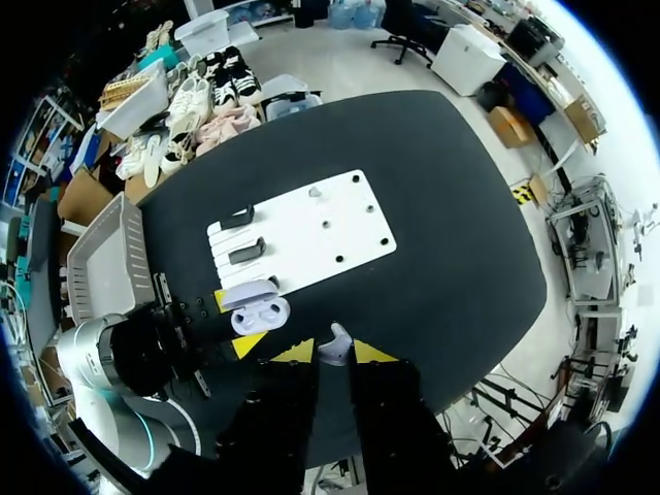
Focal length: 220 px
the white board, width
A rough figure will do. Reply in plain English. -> Around 16 cm, I'd say.
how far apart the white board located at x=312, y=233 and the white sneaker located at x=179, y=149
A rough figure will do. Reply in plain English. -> It's about 64 cm.
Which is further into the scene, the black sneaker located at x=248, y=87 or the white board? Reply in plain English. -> The black sneaker lies farther out.
